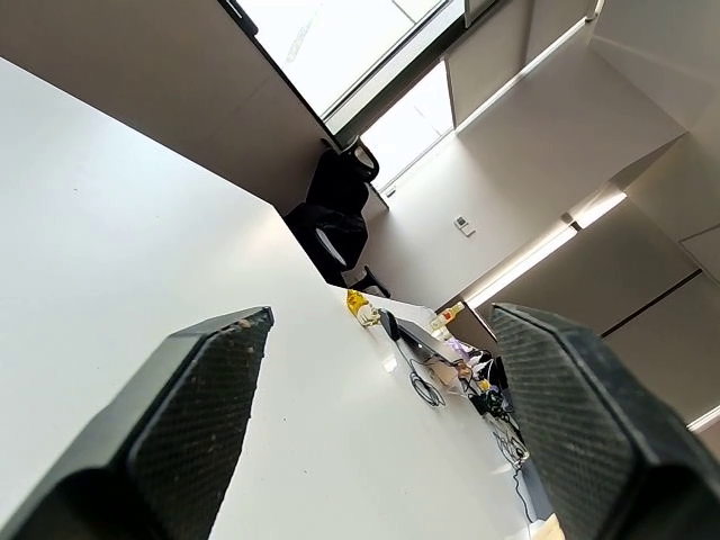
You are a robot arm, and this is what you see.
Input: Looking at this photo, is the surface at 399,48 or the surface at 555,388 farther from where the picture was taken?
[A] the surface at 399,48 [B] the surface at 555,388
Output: A
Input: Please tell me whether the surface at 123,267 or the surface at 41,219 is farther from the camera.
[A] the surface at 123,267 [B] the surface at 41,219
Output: A
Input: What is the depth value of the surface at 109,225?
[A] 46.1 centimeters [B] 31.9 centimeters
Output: B
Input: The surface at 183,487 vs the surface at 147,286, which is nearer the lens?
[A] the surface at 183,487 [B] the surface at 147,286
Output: A
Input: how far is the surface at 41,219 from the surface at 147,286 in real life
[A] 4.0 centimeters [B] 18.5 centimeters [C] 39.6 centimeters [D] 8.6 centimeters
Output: D
